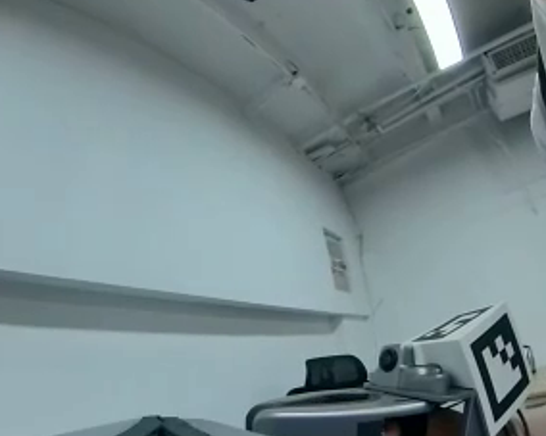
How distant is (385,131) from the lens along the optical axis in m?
2.826

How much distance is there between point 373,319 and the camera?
282.9 centimetres

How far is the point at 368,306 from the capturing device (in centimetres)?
284.3

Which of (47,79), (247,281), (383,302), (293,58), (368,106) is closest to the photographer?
(47,79)

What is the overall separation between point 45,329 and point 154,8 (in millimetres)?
1863

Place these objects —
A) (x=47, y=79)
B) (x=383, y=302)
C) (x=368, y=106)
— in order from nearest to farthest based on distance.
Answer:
(x=47, y=79), (x=368, y=106), (x=383, y=302)

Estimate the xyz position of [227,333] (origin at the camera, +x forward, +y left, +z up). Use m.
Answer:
(1.446, 0.211, -0.600)

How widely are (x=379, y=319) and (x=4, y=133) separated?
3.119 meters

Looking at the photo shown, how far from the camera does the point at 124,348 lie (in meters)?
0.944

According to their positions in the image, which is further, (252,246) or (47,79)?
(252,246)

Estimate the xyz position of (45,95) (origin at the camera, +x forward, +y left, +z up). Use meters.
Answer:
(0.945, 0.878, 0.573)

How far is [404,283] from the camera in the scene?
2.782 m

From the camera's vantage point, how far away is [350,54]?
231.9 centimetres

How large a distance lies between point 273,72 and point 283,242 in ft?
4.117

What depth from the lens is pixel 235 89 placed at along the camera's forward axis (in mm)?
2222

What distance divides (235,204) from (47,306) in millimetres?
1135

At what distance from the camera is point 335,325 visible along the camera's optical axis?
98.10 inches

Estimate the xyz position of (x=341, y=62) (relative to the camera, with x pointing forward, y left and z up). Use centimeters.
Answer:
(236.6, -58.6, 121.7)

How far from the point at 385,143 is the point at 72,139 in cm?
287.0

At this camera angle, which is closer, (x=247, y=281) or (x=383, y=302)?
(x=247, y=281)

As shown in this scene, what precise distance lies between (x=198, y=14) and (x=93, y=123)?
3.562 ft

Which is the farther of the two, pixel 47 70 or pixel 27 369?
pixel 47 70

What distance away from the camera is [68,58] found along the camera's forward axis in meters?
1.126
